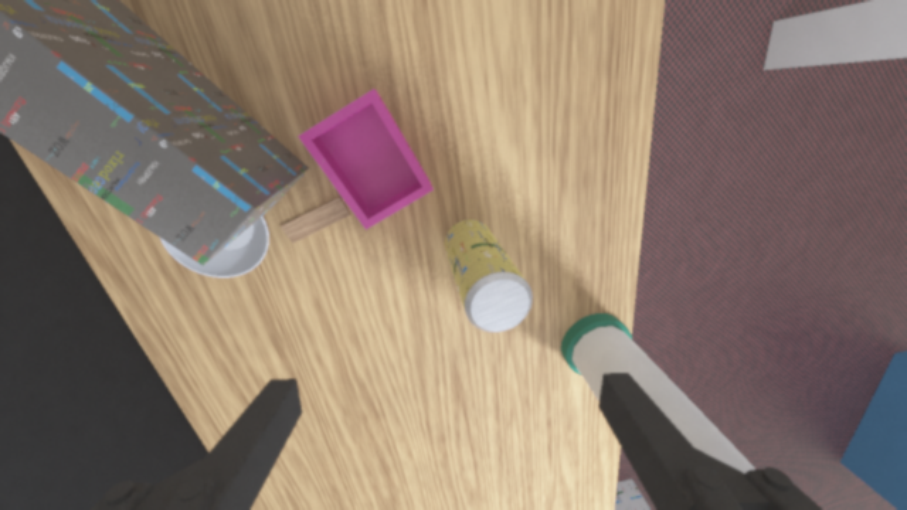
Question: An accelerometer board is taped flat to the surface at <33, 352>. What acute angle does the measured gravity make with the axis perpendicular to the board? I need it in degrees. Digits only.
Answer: 90

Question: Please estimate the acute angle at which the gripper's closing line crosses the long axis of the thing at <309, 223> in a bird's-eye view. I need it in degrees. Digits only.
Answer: 24

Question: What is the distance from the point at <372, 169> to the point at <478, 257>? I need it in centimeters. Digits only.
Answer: 13.6

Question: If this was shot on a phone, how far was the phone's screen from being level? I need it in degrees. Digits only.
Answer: 25

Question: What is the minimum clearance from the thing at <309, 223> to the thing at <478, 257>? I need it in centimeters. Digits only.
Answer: 10.0

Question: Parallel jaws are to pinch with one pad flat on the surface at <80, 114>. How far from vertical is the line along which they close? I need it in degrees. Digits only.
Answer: 0

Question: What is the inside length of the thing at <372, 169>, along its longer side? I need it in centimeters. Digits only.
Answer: 8.0

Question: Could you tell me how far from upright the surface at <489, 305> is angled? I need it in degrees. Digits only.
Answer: 90

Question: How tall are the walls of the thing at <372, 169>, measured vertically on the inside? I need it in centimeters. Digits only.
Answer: 3.0

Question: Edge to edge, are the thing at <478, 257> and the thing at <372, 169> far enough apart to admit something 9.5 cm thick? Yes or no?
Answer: No.

